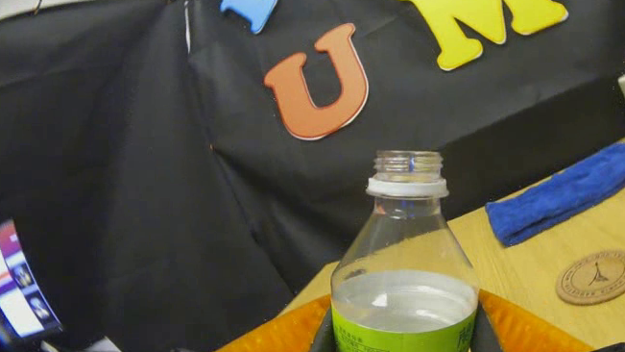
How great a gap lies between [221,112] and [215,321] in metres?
0.629

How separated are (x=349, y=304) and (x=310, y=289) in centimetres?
51.8

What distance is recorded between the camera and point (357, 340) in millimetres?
99

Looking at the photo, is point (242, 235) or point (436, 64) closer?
point (436, 64)

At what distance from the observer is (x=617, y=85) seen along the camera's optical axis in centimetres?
37.3

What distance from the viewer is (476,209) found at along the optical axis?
1.907 ft

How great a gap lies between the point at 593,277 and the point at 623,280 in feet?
0.106

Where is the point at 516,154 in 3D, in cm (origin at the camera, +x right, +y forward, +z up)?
(40.4, 51.6, 4.9)

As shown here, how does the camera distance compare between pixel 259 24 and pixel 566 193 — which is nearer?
pixel 566 193

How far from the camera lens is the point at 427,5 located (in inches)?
21.57

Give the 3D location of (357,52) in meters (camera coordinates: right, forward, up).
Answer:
(0.092, 0.668, 0.330)

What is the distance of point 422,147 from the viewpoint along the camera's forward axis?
601 mm

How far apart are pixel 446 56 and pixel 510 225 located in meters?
0.419

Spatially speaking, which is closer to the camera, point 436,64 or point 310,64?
point 436,64

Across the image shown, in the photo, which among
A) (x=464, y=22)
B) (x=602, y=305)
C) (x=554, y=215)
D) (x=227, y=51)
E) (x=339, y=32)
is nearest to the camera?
(x=602, y=305)

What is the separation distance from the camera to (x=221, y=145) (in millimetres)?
847

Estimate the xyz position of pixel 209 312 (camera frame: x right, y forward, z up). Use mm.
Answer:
(-272, 655, -362)

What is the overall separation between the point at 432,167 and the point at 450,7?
63.6 cm

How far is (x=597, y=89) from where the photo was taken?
1.309 ft

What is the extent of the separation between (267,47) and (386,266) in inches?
33.70

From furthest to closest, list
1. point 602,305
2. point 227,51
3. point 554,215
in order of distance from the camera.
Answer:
point 227,51
point 554,215
point 602,305

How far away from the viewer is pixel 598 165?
341 millimetres

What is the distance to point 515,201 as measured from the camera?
0.430m
